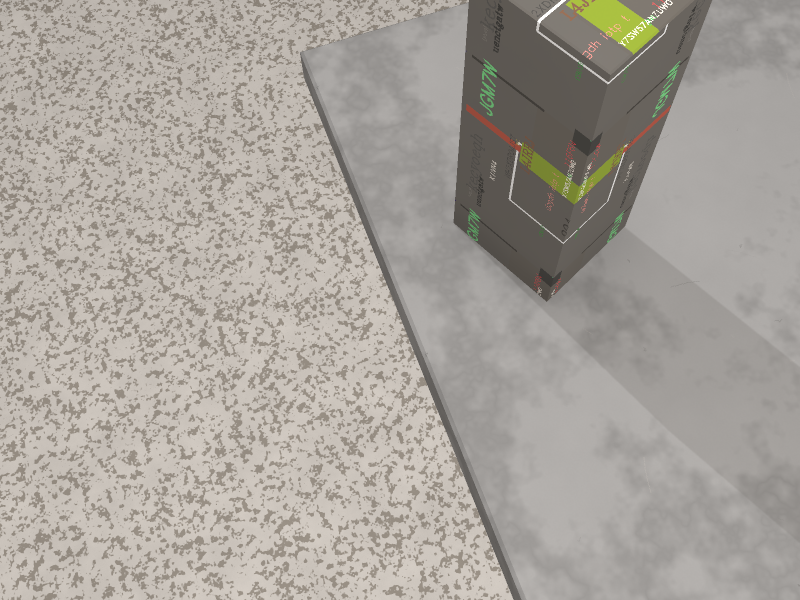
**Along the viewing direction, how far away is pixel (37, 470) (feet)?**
4.3 ft

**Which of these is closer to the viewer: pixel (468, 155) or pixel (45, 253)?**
pixel (468, 155)

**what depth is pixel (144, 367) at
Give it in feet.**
4.5 ft

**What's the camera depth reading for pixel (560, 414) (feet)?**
1.7 ft

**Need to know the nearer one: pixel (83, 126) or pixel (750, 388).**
pixel (750, 388)

